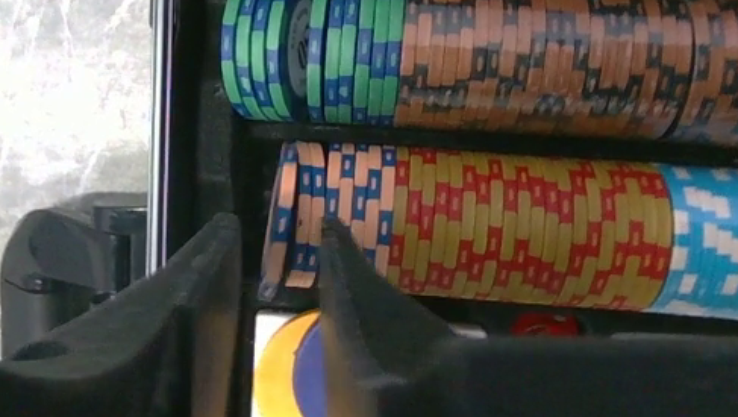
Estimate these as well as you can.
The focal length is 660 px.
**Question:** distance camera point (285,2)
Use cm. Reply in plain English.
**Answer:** The estimated depth of point (285,2) from the camera is 15.4 cm.

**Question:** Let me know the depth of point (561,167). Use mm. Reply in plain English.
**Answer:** Point (561,167) lies at roughly 175 mm from the camera.

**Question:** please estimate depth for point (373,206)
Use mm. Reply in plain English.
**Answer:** Looking through the camera, point (373,206) is about 164 mm away.

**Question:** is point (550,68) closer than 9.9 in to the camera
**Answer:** yes

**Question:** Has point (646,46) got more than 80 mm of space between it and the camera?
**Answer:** yes

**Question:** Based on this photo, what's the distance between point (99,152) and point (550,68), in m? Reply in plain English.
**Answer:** The segment joining point (99,152) and point (550,68) has a length of 0.139 m.

